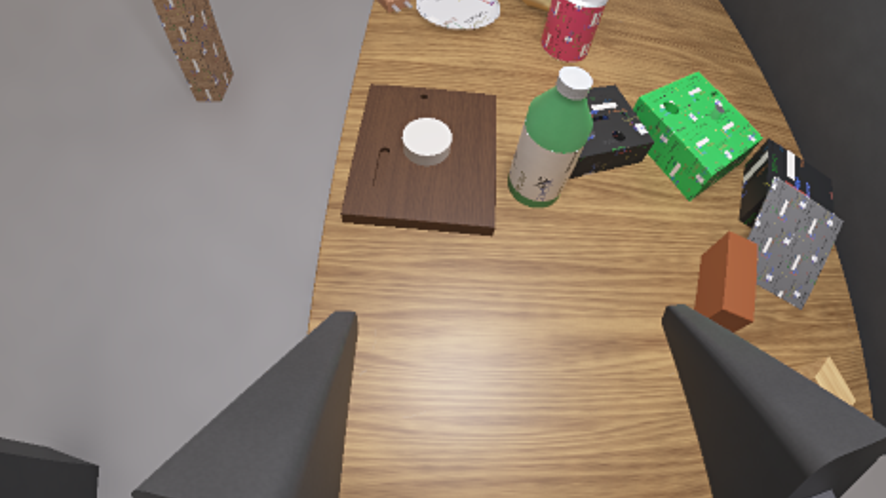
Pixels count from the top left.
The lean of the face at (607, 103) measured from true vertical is 90 deg.
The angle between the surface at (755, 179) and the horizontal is 90 deg.
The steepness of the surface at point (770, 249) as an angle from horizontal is 39 deg.
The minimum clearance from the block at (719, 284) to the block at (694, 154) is 7.6cm.
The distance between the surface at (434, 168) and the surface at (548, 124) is 14.7cm.
